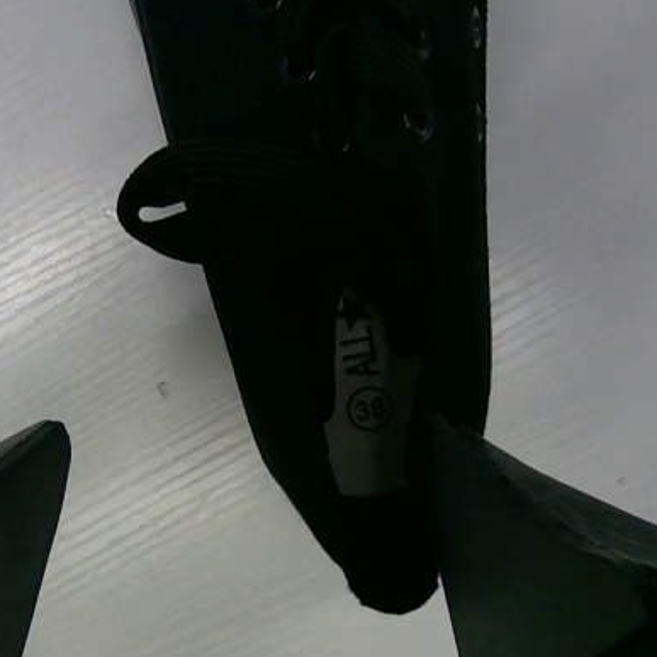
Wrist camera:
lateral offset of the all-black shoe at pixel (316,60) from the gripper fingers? 0.6 in right
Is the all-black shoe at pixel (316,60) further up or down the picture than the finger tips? up
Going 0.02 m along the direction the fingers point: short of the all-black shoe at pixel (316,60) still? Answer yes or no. yes
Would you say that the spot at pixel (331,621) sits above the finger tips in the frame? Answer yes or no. no
